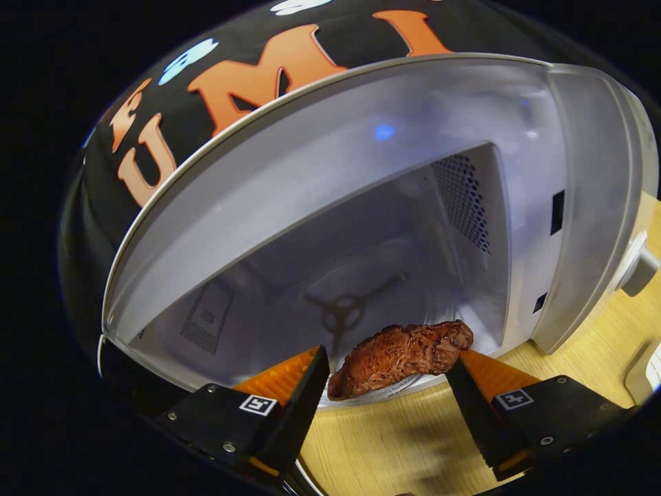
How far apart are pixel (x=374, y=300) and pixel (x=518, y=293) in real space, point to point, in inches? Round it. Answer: roughly 7 in
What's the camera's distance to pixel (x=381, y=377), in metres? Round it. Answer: roughly 0.10 m
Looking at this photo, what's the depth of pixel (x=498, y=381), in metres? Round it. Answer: roughly 0.06 m
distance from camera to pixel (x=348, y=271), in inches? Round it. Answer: roughly 12 in
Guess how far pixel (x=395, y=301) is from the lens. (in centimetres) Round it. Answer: roughly 24 cm
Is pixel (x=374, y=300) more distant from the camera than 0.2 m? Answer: yes
